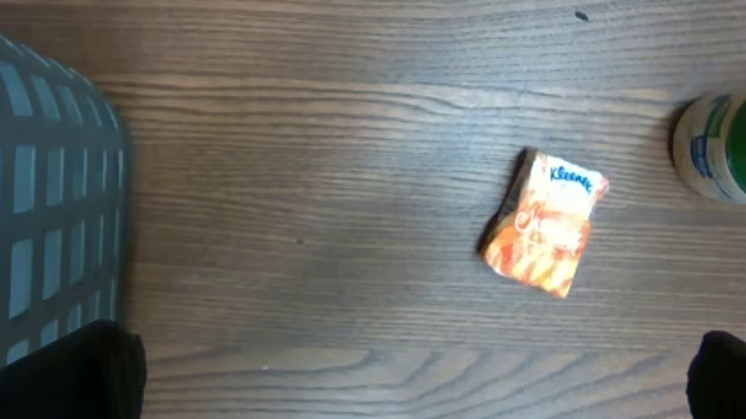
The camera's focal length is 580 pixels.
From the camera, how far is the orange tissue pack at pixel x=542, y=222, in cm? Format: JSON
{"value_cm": 32.4}
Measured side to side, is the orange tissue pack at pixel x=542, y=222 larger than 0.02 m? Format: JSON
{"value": true}
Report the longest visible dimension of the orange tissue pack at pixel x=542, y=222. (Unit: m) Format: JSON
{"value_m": 0.072}
